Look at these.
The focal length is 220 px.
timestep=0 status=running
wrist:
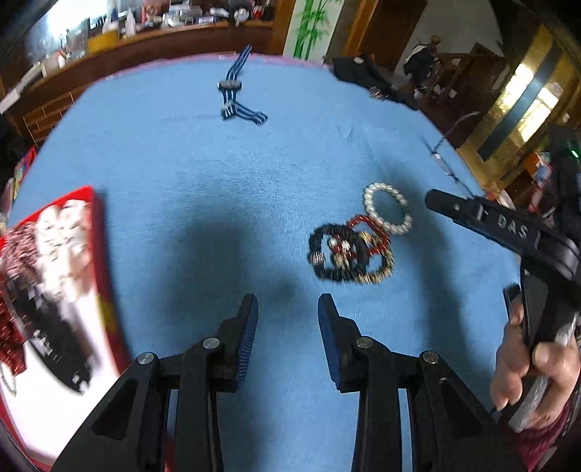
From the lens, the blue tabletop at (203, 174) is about 213 mm away.
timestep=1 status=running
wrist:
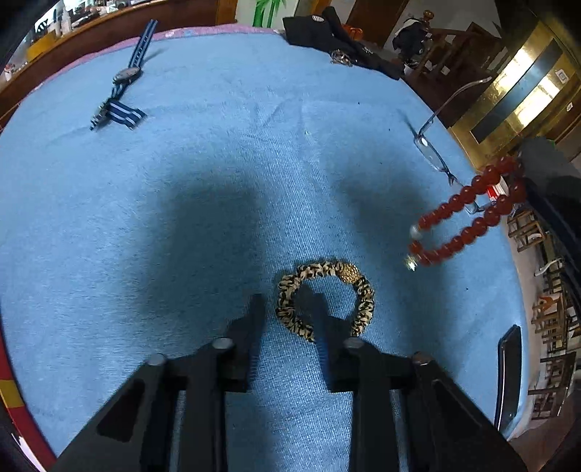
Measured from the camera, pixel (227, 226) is 141 mm away.
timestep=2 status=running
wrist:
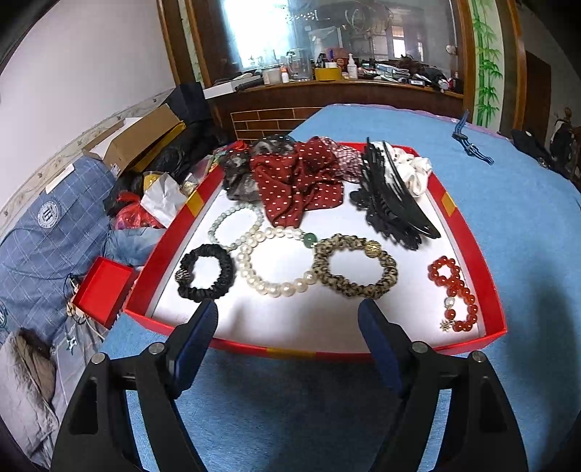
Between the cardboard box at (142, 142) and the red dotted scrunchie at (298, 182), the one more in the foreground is the red dotted scrunchie.
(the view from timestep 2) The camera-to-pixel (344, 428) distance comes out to 91 mm.
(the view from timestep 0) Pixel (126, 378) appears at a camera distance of 51 mm.
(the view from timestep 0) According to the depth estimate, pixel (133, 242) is 165 mm from the camera.
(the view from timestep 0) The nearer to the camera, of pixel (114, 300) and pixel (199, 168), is pixel (114, 300).
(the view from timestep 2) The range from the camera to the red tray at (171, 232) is 191 mm.
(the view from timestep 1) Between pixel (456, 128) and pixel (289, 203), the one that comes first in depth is pixel (289, 203).
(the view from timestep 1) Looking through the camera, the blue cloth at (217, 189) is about 149 mm away.
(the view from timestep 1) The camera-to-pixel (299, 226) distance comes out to 153 mm.
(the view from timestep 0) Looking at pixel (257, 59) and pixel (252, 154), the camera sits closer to pixel (252, 154).
